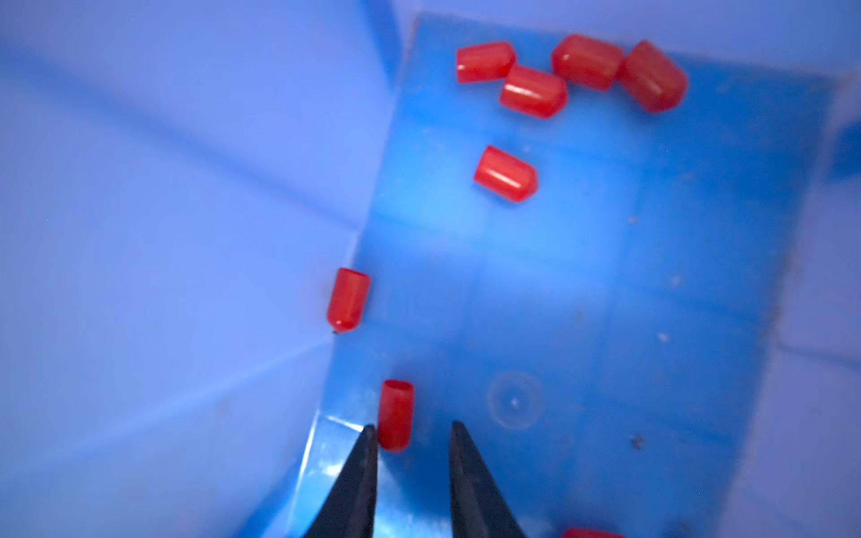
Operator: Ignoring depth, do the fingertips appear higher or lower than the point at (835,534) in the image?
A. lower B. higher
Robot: B
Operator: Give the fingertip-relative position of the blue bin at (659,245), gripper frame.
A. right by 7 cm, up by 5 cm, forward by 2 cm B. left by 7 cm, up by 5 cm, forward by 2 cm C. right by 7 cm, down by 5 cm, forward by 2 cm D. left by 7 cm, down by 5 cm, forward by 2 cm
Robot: A
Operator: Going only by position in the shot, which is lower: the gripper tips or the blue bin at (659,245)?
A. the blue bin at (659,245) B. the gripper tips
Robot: B
